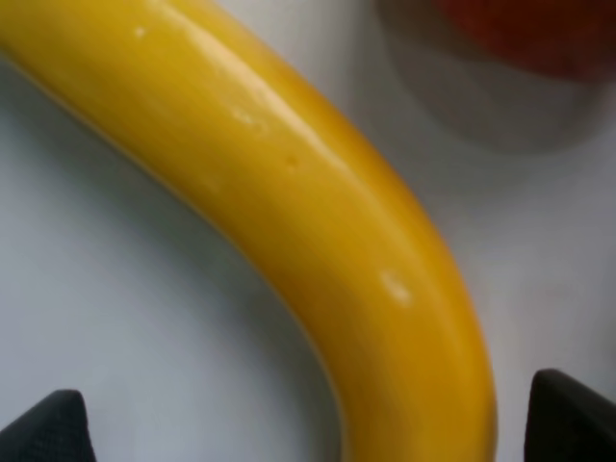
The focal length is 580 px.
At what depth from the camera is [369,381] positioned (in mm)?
120

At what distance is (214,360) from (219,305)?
1.6cm

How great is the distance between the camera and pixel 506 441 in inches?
6.45

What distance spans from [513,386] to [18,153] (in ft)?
0.463

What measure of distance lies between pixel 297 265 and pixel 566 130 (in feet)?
0.254

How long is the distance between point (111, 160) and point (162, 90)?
0.141 feet

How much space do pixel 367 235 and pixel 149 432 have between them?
92 millimetres

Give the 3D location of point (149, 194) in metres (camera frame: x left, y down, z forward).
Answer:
(0.040, -0.009, 0.147)

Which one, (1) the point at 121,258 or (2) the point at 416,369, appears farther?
(1) the point at 121,258

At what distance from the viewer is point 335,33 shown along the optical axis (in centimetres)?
13.8

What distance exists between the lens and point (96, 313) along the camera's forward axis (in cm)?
15.4

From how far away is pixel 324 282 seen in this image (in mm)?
115

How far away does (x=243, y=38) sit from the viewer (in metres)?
0.114

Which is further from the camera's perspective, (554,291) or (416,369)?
(554,291)

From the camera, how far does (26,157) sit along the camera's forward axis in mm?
144

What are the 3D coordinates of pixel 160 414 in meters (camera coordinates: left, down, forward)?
(0.041, 0.050, 0.161)

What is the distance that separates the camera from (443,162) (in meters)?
0.145

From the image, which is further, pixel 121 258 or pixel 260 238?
pixel 121 258

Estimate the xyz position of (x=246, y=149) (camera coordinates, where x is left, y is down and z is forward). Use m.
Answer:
(0.012, -0.015, 0.110)

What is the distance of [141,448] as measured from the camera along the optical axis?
0.536 feet

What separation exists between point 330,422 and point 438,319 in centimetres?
5.9
